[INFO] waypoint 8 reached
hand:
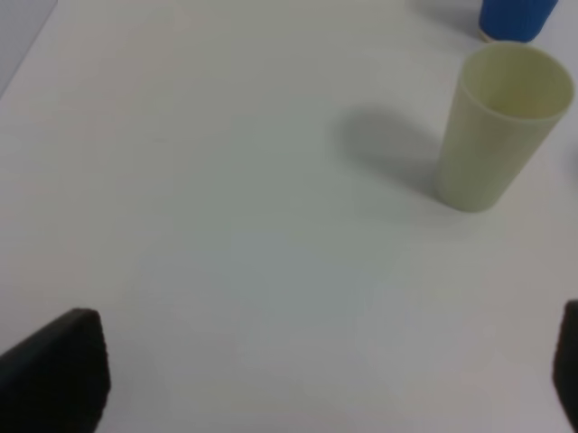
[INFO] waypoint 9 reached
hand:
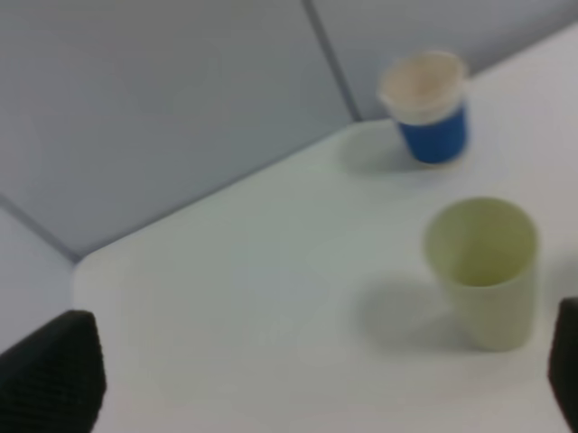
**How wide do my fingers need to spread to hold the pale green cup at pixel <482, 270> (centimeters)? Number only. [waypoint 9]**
6.1

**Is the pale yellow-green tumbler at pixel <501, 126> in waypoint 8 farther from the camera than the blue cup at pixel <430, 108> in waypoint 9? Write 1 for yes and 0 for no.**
0

